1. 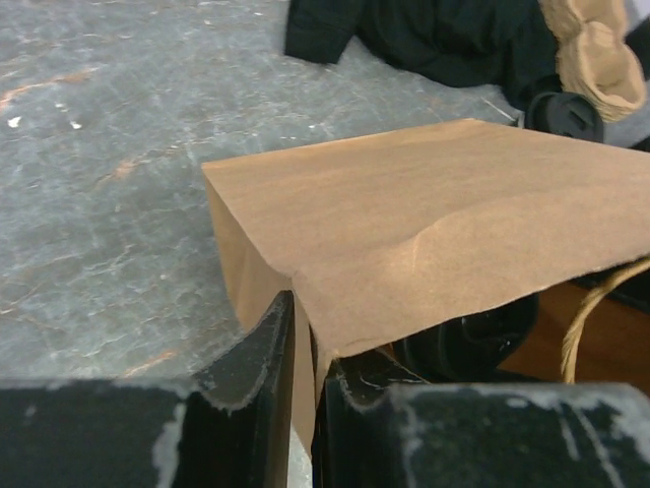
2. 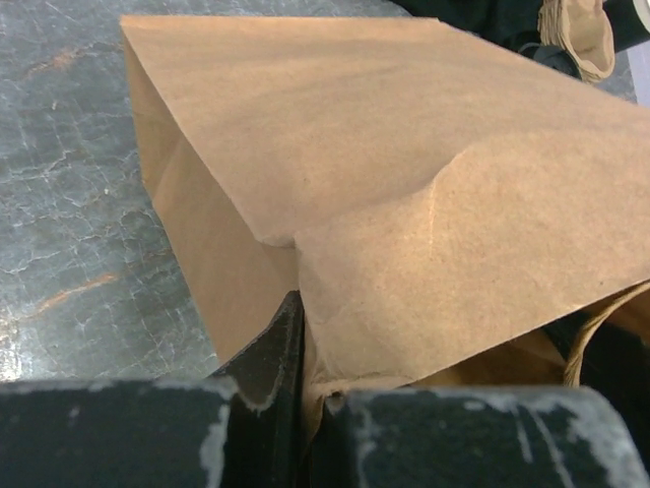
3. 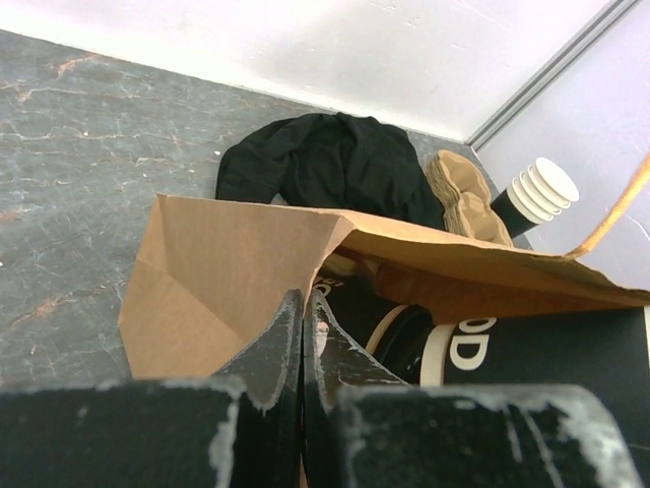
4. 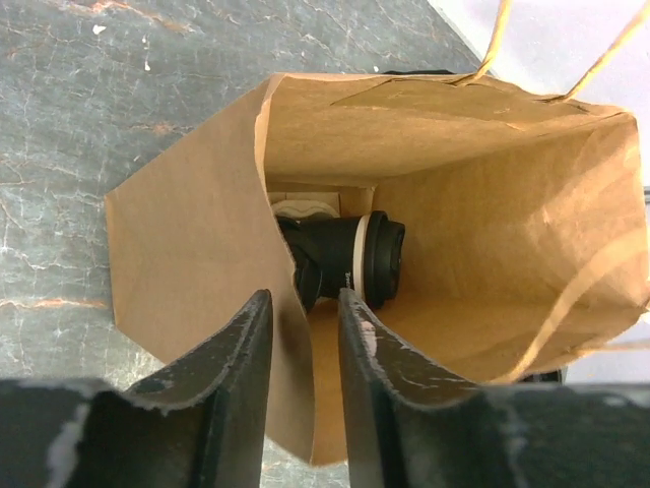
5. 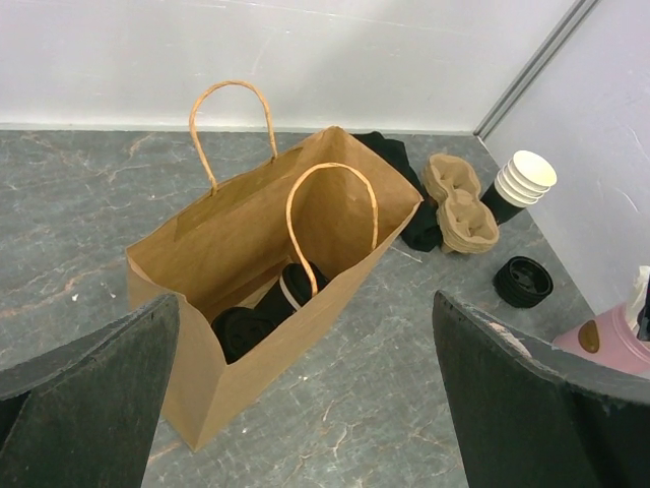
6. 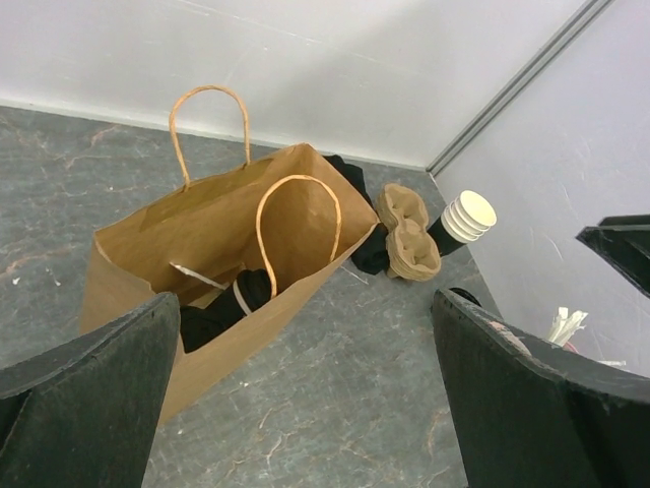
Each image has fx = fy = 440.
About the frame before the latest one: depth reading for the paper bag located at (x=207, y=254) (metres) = 0.45
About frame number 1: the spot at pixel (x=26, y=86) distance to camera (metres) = 0.38
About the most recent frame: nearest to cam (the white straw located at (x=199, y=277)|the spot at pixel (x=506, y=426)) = spot at pixel (x=506, y=426)
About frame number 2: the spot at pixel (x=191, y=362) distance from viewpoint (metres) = 0.34
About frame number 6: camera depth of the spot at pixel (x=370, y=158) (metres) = 1.10
